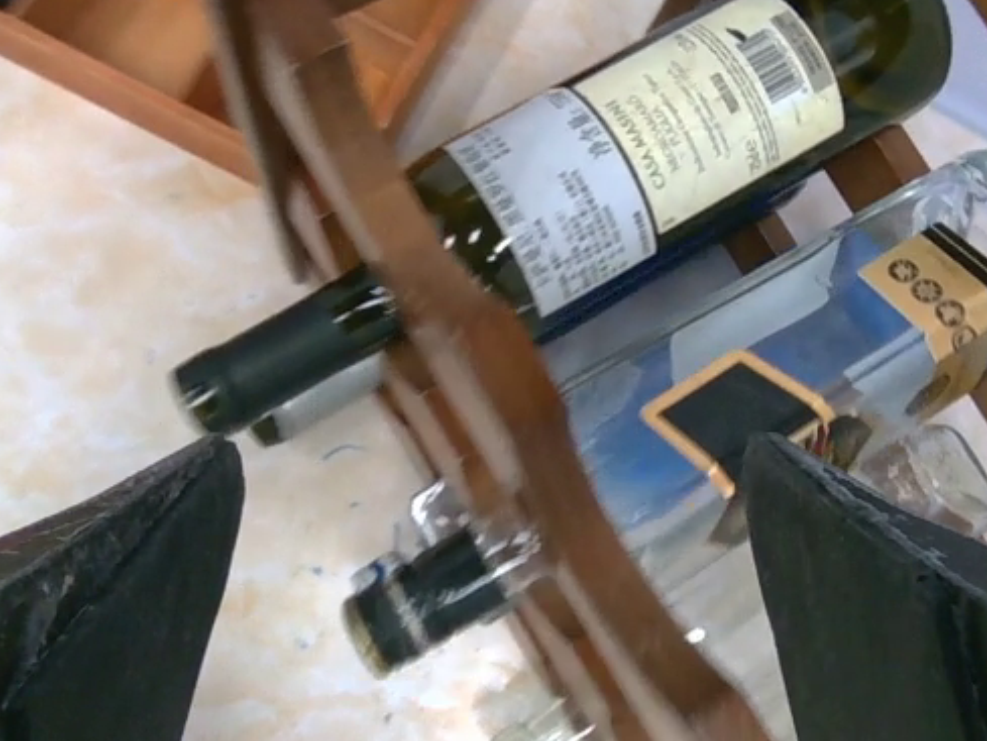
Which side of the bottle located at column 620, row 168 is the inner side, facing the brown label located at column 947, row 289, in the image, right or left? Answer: Right.
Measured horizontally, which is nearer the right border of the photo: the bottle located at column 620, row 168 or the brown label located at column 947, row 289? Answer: The brown label.
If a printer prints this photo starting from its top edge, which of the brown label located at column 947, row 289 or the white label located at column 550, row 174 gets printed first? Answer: The white label.
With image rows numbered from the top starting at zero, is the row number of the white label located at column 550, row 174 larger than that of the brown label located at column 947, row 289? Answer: No.
